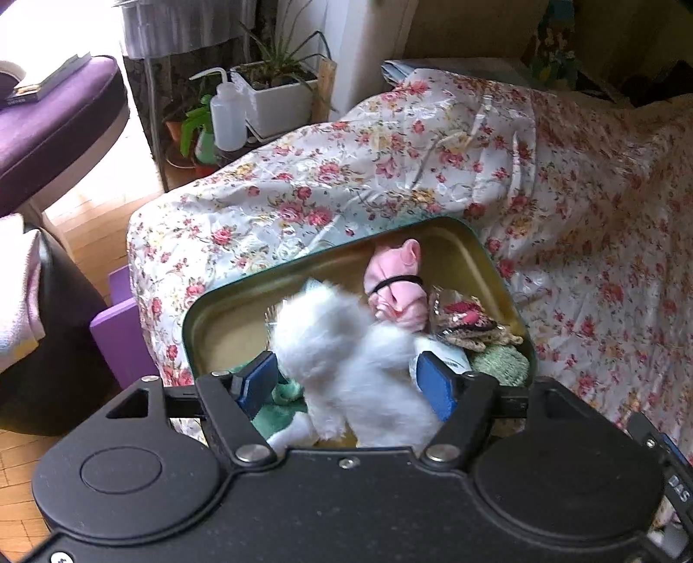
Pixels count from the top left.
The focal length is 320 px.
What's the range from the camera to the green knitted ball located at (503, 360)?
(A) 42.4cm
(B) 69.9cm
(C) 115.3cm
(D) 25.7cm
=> (D)
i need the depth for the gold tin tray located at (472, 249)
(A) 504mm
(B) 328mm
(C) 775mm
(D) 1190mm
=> (B)
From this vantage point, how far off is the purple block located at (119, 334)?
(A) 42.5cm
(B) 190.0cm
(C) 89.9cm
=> (A)
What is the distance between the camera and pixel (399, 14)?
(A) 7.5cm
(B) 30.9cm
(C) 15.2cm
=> (B)
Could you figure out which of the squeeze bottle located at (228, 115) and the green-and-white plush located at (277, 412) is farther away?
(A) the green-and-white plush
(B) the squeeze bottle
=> (B)
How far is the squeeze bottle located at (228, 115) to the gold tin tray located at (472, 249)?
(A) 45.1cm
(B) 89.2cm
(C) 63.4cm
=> (A)
